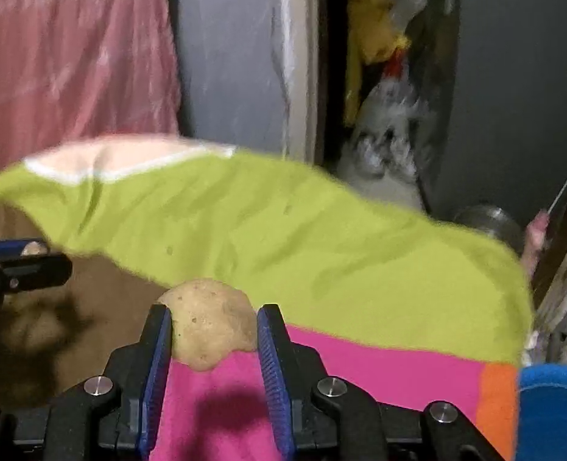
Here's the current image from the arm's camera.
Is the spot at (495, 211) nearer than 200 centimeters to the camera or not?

Yes.

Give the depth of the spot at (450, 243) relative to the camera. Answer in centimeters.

24.4 centimeters.

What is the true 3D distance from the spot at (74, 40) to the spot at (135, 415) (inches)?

19.4 inches.

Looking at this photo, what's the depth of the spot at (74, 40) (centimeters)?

38.7 centimeters.

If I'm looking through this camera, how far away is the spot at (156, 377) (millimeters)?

81 millimeters.

